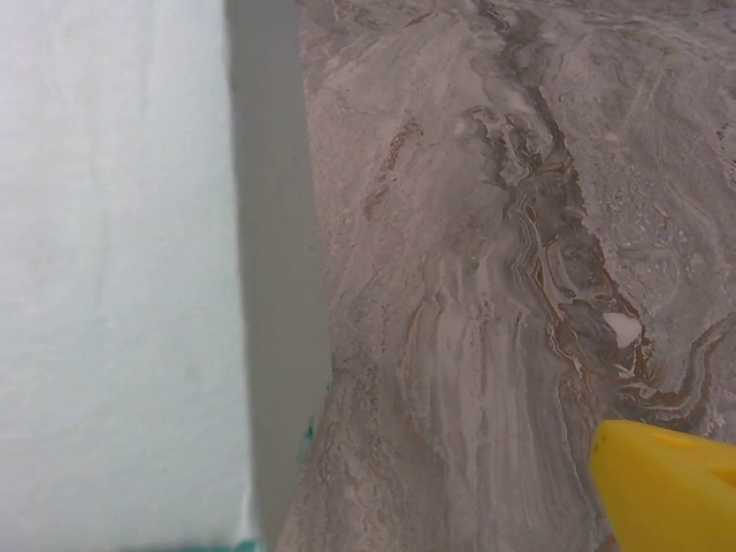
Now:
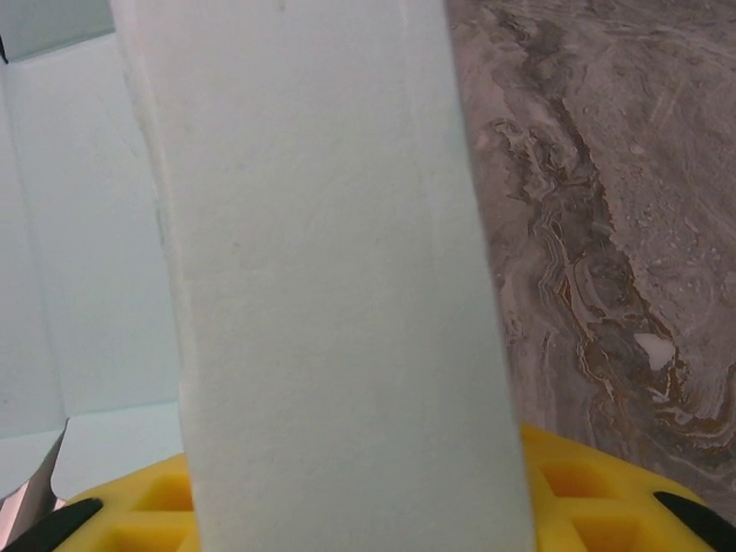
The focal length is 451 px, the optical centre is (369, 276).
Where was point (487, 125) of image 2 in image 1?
[464, 113]
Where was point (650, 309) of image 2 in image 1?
[619, 290]
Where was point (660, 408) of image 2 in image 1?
[626, 384]
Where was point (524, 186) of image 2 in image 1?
[500, 172]
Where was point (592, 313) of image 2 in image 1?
[563, 294]
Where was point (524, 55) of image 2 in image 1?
[503, 44]
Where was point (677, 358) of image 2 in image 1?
[644, 335]
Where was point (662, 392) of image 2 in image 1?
[628, 368]
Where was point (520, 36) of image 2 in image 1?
[499, 25]
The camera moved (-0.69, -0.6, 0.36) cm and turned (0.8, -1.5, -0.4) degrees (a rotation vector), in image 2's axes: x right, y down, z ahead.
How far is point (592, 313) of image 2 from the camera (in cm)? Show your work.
Same point in image 1: (563, 294)
Lens distortion: small
Without the rotation = (563, 294) rotated by (-0.8, 1.5, 0.4) degrees = (577, 302)
Shift in x = 577 − 592 = -15 px
Pixels from centre = 577 − 369 = 208 px
Depth = (focal length × move right − pixels from centre × move ahead) ÷ shift = (451 × (-0.69) − 208 × 0.36) ÷ (-15) = (-311.19 − 74.88) ÷ (-15) = -386.07 ÷ (-15) = 25.7 cm
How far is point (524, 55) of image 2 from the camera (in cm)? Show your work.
Same point in image 1: (503, 44)
Lens distortion: small
Without the rotation = (503, 44) rotated by (-0.8, 1.5, 0.4) degrees = (517, 51)
Shift in x = 517 − 524 = -7 px, too small to triangulate
Estimated depth ≈ 44.7 cm
